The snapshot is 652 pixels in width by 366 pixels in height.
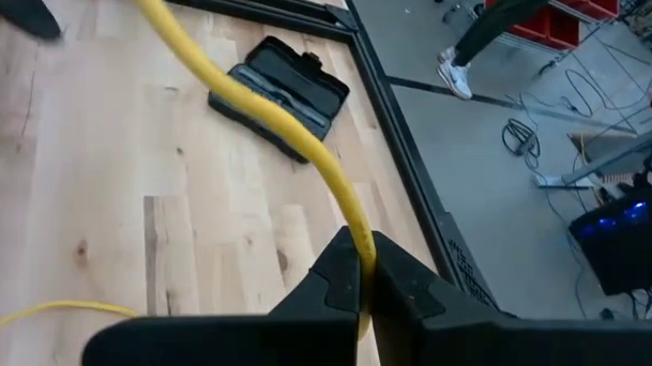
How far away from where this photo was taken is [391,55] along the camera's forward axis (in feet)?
7.43

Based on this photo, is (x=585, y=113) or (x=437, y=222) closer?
(x=437, y=222)

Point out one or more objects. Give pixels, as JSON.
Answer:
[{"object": "cord", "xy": [267, 111]}]

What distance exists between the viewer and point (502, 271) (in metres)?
1.68

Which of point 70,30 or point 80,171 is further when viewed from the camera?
point 70,30

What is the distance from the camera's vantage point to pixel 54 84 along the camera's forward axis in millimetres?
375

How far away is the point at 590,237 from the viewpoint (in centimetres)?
204.8

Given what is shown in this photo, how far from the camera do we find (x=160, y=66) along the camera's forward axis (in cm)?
44.9

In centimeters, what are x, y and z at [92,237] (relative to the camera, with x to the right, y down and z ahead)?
(-21.3, 4.9, 31.8)

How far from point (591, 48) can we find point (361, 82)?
5426 millimetres

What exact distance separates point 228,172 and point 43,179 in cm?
17.3

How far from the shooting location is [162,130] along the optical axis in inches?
15.91

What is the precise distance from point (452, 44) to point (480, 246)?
1790 mm

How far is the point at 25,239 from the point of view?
296mm

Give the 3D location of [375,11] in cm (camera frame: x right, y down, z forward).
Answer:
(35.5, -123.5, 248.2)

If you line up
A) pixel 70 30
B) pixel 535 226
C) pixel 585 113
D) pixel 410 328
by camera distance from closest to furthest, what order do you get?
pixel 410 328, pixel 70 30, pixel 535 226, pixel 585 113

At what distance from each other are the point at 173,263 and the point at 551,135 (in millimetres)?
3101

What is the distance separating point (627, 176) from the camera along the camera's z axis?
250.9 cm
